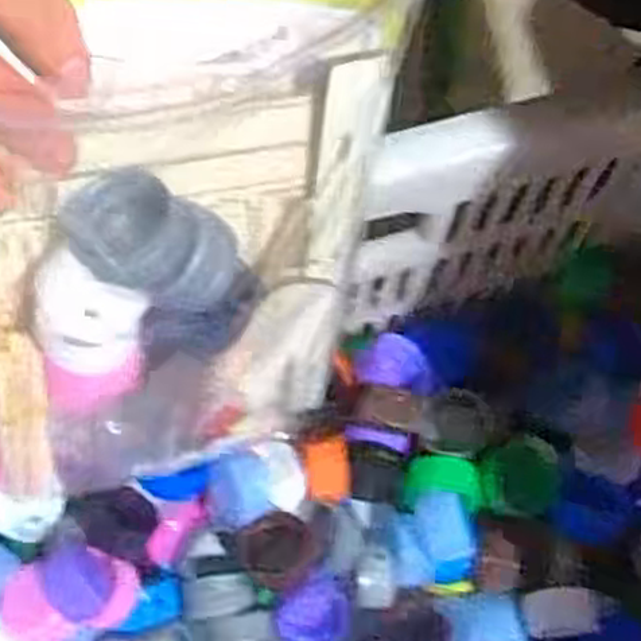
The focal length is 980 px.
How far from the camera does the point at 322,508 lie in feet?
1.45

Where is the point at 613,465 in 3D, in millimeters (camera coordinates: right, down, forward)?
(133, 66, 451)

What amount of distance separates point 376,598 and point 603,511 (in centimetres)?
11.0

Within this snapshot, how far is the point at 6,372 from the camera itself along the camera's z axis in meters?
0.32

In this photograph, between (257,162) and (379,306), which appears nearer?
(257,162)

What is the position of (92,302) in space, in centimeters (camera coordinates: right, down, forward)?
(-6.7, -0.5, 28.5)

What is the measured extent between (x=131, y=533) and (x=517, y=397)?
0.620ft

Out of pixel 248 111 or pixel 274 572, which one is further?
pixel 274 572

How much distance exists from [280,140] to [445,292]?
0.536 ft

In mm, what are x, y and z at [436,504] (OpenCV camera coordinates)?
(51, 81, 433)

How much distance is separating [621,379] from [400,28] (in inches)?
9.62

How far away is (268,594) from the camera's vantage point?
1.418 ft

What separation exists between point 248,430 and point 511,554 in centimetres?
13.2

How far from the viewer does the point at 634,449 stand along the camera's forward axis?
45.0 centimetres

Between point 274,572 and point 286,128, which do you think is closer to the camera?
point 286,128

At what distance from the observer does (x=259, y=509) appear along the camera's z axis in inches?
17.35

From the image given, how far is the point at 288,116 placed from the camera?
0.981 feet

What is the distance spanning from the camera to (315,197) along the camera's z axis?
0.32 m

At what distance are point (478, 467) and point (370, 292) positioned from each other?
0.09 metres

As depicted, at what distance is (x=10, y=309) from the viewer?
314 mm

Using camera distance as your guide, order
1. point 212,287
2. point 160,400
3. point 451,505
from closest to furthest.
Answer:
point 212,287 → point 160,400 → point 451,505

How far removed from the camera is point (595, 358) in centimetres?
46.0

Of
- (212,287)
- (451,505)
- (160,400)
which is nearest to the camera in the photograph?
(212,287)
